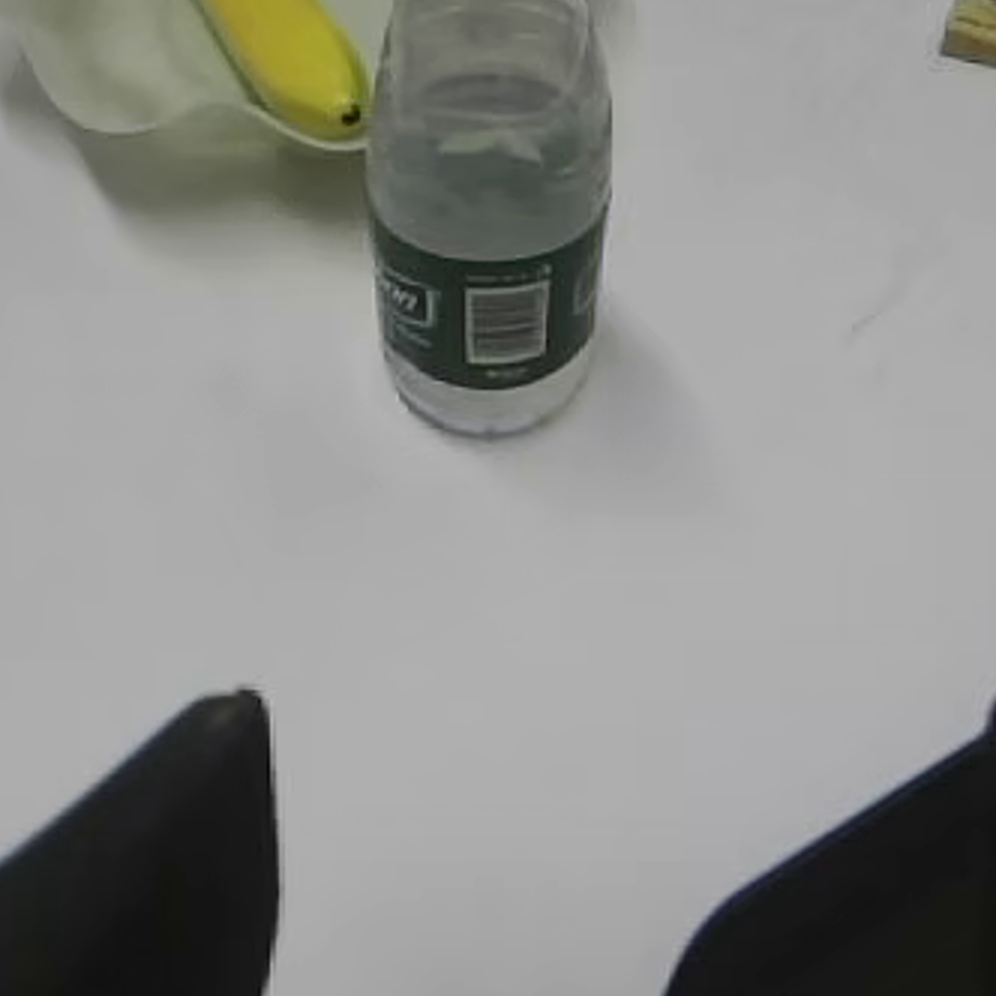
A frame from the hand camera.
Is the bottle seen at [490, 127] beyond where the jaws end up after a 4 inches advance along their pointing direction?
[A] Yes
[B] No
A
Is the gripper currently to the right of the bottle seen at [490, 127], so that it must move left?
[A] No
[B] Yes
B
